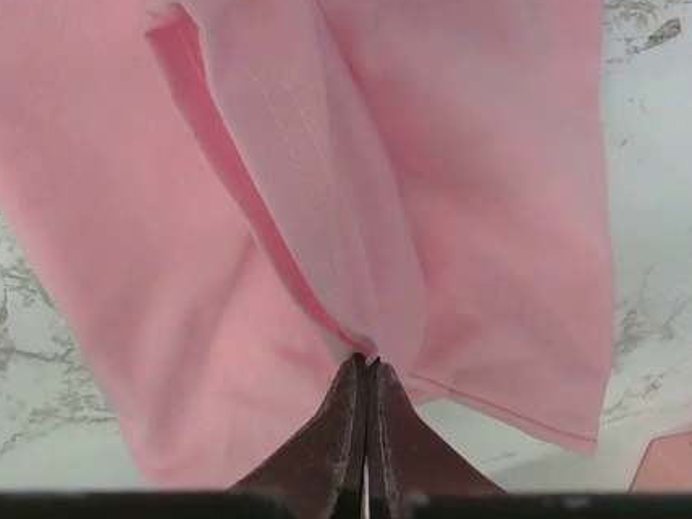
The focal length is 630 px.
distance camera to the surface at 455,303 (cm): 23.9
depth reading for the surface at 623,212 (cm): 26.5
the surface at 555,178 depth (cm): 22.7
depth order the surface at 383,471 vs the surface at 308,54 - farther: surface at 308,54
distance camera to the surface at 392,152 (cm): 21.6
